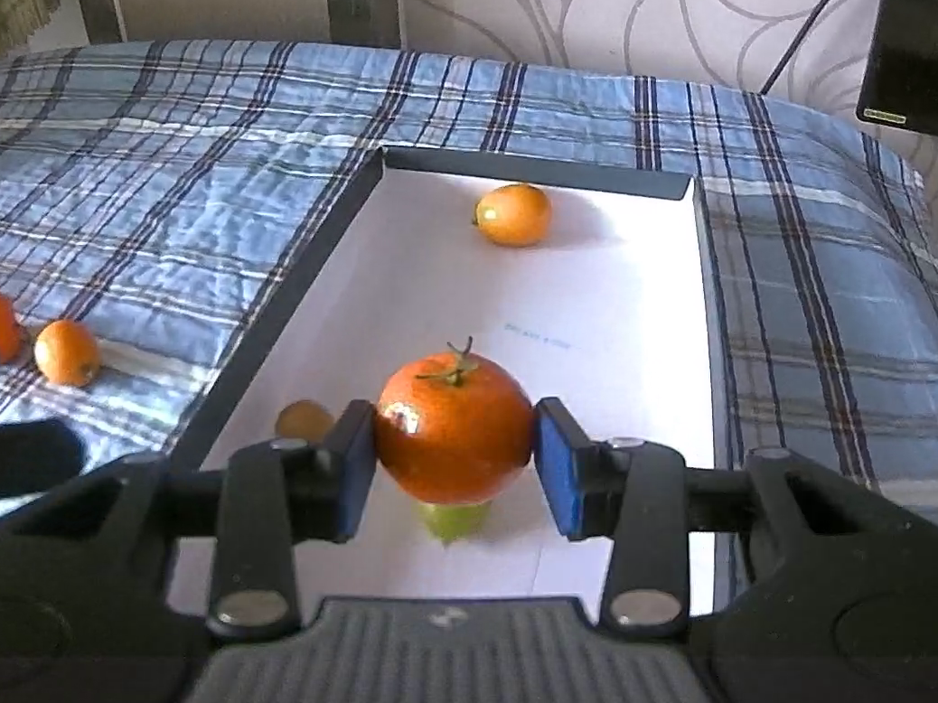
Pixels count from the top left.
<question>Is the breadth of the yellow-orange oval fruit seen at (512, 213) smaller than 1.7 cm? Format: JSON</question>
<answer>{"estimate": false}</answer>
<question>Say which is more distant from the camera: the yellow-orange oval fruit seen at (512, 213) or the shallow dark-rimmed tray seen at (295, 275). Format: JSON</question>
<answer>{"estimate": "yellow-orange oval fruit"}</answer>
<question>Distance from the brown kiwi-like fruit seen at (304, 419) to the green stem seen at (458, 372) in cm? Format: JSON</question>
<answer>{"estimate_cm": 11.4}</answer>
<question>Estimate the distance between the camera and the green stem seen at (458, 372). Give it in cm. Format: JSON</question>
<answer>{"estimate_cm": 14.1}</answer>
<question>Give me the range from the camera to the brown kiwi-like fruit seen at (304, 419). Give it in cm. Format: JSON</question>
<answer>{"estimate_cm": 23.4}</answer>
